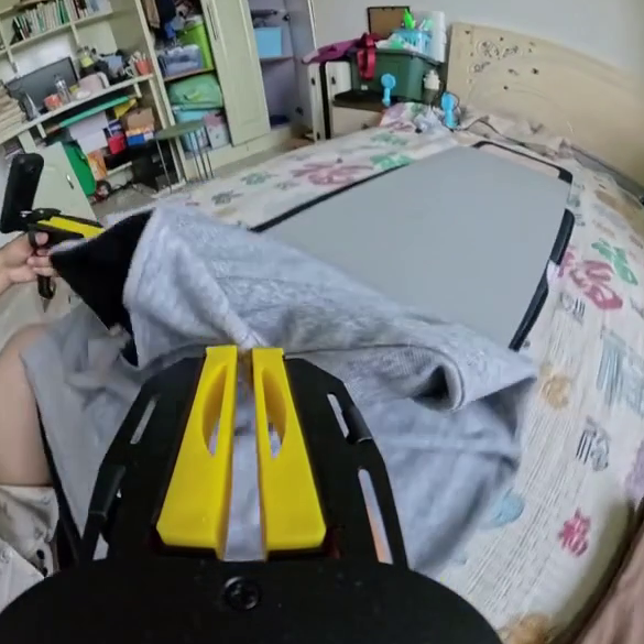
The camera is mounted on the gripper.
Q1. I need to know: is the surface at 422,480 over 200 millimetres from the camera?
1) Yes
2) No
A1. 1)

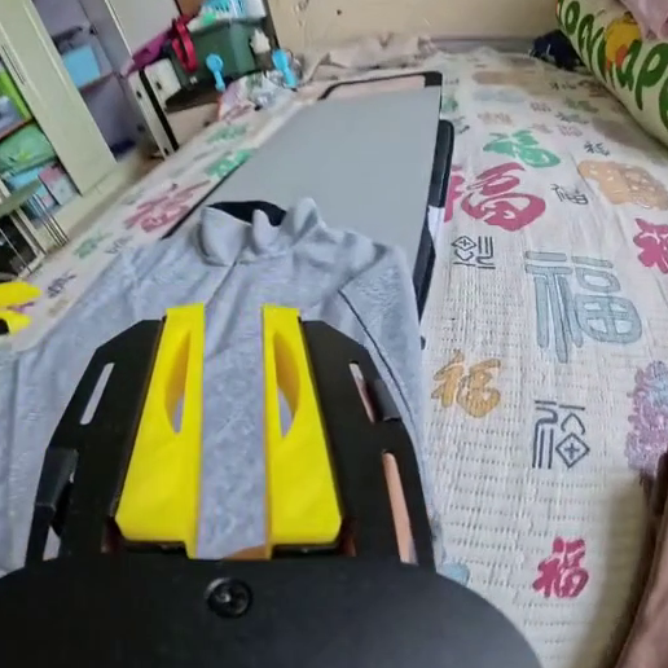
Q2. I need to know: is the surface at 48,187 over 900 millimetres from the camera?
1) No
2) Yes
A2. 2)

